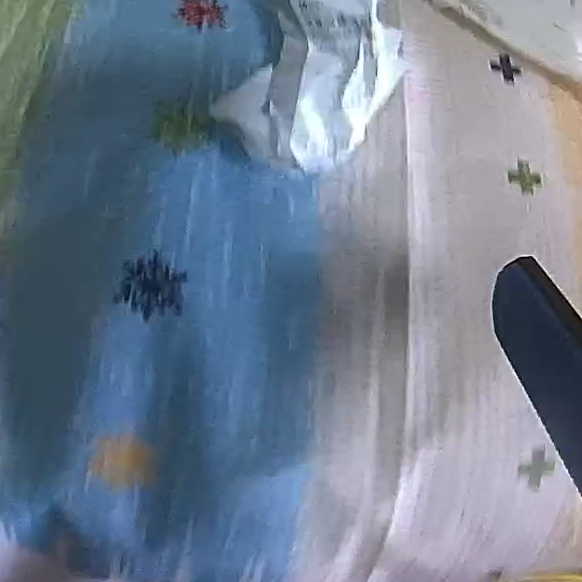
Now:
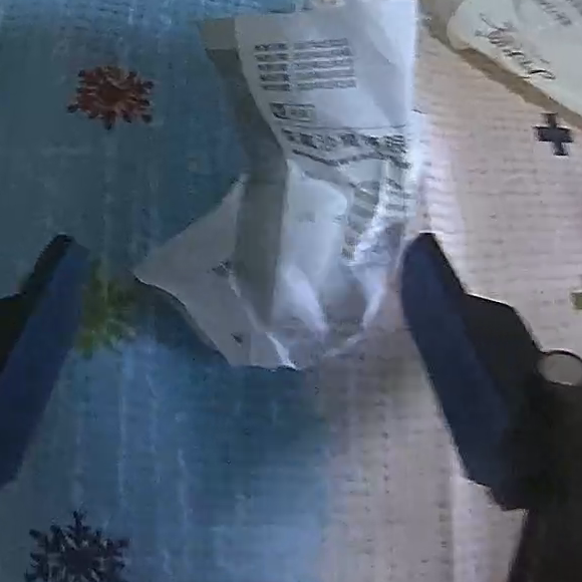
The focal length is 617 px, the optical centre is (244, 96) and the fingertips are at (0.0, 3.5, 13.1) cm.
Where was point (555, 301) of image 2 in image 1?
[494, 172]
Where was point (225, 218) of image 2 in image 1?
[267, 75]
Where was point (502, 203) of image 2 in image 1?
[460, 103]
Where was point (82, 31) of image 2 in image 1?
out of view
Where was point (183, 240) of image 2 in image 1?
[242, 90]
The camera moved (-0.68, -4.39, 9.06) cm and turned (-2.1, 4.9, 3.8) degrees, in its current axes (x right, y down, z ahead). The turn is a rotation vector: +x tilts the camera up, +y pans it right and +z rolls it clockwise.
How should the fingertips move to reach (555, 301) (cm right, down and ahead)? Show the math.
Same point in image 1: (494, 172)
Lens distortion: too large to triangulate
Depth ≈ 15.8 cm
Right of the camera ≈ 9.1 cm
Down from the camera ≈ 6.0 cm
From the fingertips = (right, down, depth) - fingertips = (9.1, 6.0, 15.8) - (0.0, 3.5, 13.1) = (9.1, 2.5, 2.7) cm
Between the fingers? no
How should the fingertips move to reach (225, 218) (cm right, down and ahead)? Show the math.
Same point in image 1: (267, 75)
Lens distortion: small
Without the rotation = (267, 75) rotated by (2.1, -4.9, -3.8) degrees = (212, 53)
Parallax in y = 53 - 218 = -165 px
Pixels from centre = 53 - 96 = -43 px
Depth = (focal length × move down - pixels from centre × move ahead) / parallax = (617 × (-4.39) - (-43) × 9.06) / (-165) = (-2708.63 - (-389.58)) / (-165) = -2319.05 / (-165) = 14.1 cm
Right of the camera = (x - centre x) × depth / focal length = (225 - 244) × 14.1 / 617 = -0.4 cm
Down from the camera = (y - centre y) × depth / focal length = (218 - 96) × 14.1 / 617 = 2.8 cm
From the fingertips = (right, down, depth) - fingertips = (-0.4, 2.8, 14.1) - (0.0, 3.5, 13.1) = (-0.4, -0.7, 1.0) cm
Between the fingers? maybe
